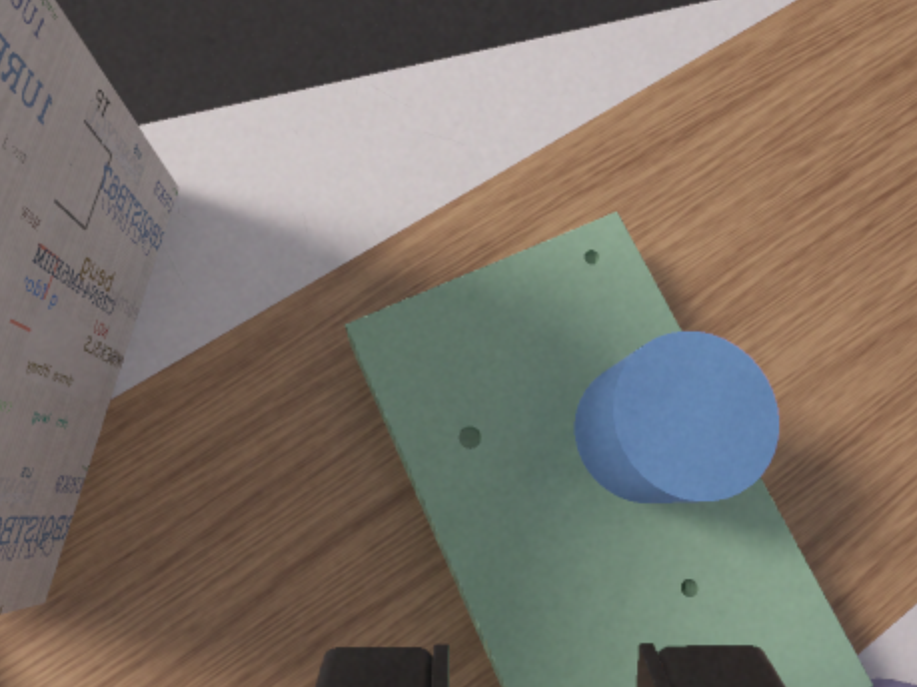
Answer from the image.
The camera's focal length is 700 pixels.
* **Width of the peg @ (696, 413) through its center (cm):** 4 centimetres
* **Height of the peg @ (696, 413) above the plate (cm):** 4 centimetres
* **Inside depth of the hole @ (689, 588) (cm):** 1 centimetre
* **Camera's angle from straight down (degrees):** 14°
